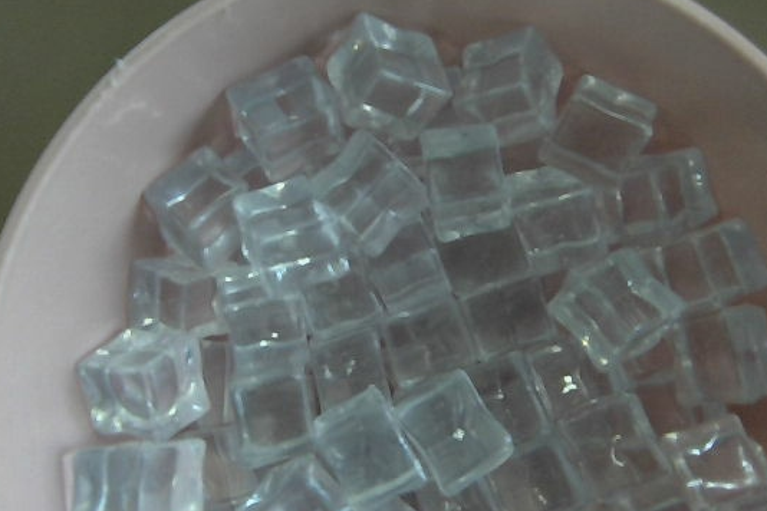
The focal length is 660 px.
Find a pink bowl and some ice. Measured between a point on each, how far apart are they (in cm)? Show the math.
Pink bowl: at (615, 25), depth ~ 15.6 cm
Ice: at (134, 488), depth ~ 15.2 cm
Gap in the image plane ~ 15.5 cm
Depth gap = 15.6 - 15.2 = 0.4 cm
Straight-line distance = sqrt(gap in the image plane**2 + depth gap**2) = sqrt(15.5**2 + 0.4**2) = 15.5 cm
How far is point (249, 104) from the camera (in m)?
0.17
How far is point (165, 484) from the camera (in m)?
0.16
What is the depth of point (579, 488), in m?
0.18
